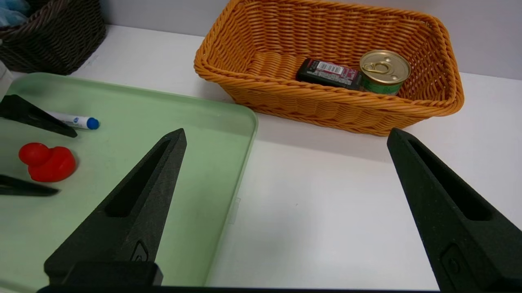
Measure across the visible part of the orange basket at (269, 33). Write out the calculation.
True size ≈ 29.3 cm
Edge pixels: (200, 48), (460, 81)
Apparent size = √((460 − 200)² + (81 − 48)²) = 262 px
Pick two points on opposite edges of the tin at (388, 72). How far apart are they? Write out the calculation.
True size ≈ 6.3 cm
Edge pixels: (360, 68), (409, 75)
Apparent size = √((409 − 360)² + (75 − 68)²) = 49 px
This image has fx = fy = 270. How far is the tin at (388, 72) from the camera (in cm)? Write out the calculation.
Depth = focal length × true size / apparent size = 270 × 6.3 / 49 = 34.7 cm
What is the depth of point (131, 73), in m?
0.424
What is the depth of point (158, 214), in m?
0.087
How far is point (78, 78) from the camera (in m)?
0.396
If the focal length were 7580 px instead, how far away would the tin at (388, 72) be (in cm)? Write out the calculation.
Depth = focal length × true size / apparent size = 7580 × 6.3 / 49 = 974.6 cm
